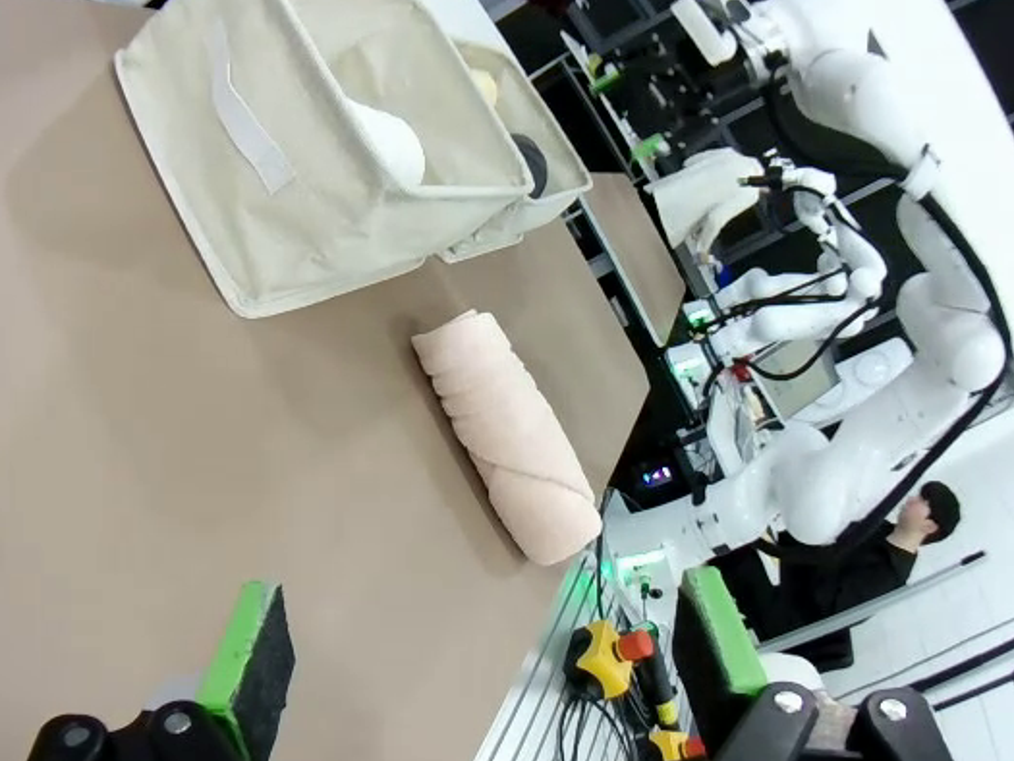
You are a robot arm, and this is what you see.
The breadth of the cream towel at (514, 437) is about 2.9 in.
Tip to tip, the cream towel at (514, 437) measures about 8.2 in.
